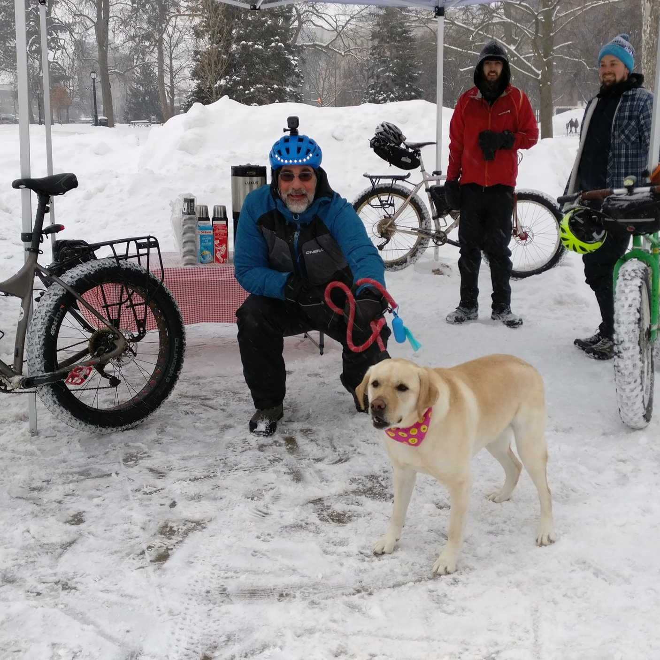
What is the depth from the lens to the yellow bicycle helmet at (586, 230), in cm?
375.6
